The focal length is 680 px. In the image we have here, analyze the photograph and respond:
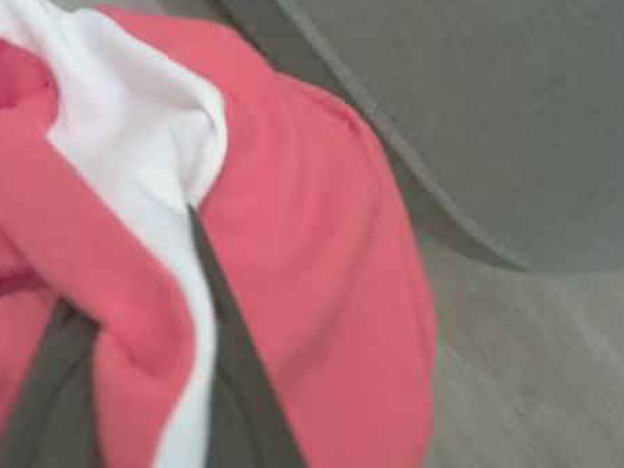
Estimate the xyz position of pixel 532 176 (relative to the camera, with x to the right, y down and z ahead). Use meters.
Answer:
(0.109, -0.031, 0.371)

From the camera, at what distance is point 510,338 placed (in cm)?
59.6

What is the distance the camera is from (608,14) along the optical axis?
302 mm

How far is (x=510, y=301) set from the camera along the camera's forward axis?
1.993 feet

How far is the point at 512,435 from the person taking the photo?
573 mm

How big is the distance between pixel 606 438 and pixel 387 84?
15.49 inches

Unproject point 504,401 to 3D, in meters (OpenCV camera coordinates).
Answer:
(0.141, 0.124, 0.577)

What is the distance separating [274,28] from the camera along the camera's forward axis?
1.301ft

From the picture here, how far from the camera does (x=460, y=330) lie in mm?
571

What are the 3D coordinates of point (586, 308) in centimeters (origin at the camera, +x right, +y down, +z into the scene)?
(22.9, 6.0, 65.2)

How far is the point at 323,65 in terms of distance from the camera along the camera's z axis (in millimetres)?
392

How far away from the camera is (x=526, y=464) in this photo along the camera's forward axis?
57.3 cm

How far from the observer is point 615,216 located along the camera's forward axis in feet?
1.220
